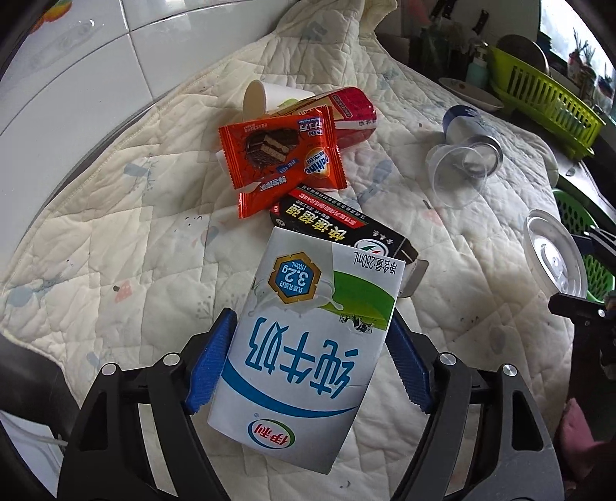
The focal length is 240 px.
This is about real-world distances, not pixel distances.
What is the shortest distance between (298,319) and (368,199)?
162 mm

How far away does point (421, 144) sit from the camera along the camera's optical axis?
0.905ft

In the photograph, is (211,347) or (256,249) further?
(256,249)

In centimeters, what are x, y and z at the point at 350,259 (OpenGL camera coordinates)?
(1.8, -0.5, -10.2)

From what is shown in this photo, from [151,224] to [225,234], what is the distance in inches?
3.91

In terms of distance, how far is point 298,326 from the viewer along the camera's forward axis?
0.307 feet

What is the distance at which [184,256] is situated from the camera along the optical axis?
20.2 cm

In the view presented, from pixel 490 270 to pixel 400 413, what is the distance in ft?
0.471

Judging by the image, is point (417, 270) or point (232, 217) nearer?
point (417, 270)

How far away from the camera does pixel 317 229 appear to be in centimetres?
18.1

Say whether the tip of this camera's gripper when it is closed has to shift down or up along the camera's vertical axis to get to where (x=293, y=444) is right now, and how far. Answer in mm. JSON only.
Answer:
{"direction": "down", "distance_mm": 46}

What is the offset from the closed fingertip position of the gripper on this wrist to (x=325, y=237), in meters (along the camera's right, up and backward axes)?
(0.011, 0.043, -0.045)

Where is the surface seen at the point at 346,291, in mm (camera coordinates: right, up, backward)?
(15, -18, -97)

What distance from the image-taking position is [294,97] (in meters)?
0.250

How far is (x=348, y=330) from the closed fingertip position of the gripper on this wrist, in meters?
0.042

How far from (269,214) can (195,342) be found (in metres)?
0.155

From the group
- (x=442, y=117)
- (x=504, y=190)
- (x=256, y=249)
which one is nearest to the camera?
(x=256, y=249)

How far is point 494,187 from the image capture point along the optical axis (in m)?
0.225

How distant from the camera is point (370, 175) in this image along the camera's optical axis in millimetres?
243

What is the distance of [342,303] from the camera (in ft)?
0.313

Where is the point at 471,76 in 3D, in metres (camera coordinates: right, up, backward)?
(0.476, 0.511, -0.435)

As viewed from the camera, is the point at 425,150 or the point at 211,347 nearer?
the point at 211,347

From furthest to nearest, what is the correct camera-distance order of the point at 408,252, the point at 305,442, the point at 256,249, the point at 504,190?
the point at 504,190 → the point at 256,249 → the point at 408,252 → the point at 305,442

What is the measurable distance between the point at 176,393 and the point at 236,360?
3.8 centimetres

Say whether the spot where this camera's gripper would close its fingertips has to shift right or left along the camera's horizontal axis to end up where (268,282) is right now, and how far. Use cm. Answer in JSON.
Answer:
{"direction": "left", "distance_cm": 1.8}

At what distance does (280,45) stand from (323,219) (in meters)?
0.325

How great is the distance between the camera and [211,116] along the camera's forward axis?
0.833ft
